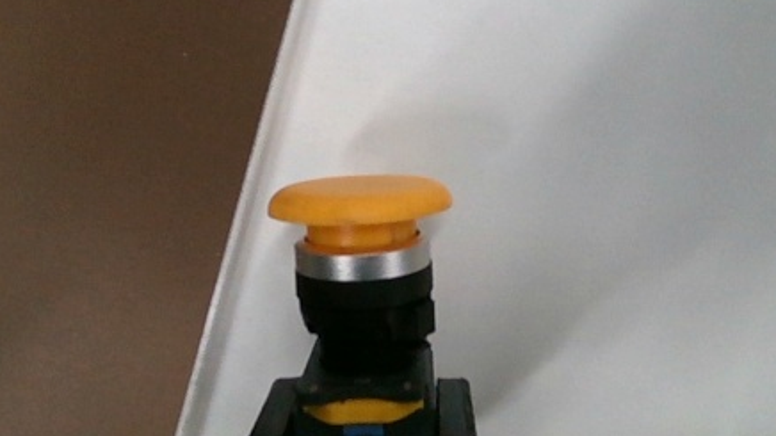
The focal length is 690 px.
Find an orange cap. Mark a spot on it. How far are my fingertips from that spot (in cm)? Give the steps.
Where the fingertips would meet: pixel (370, 415), depth ~ 16.4 cm
Orange cap: pixel (353, 214), depth ~ 13.8 cm
Ahead = object depth - fingertip depth = 13.8 - 16.4 = -2.6 cm
Right of the fingertips ~ -0.2 cm
Down from the fingertips ~ -5.0 cm
Distance = sqrt(ahead**2 + right**2 + down**2) = sqrt((-2.6)**2 + (-0.2)**2 + (-5.0)**2) = 5.6 cm
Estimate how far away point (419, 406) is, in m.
0.13
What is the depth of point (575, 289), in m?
0.20
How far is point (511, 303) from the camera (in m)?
0.21
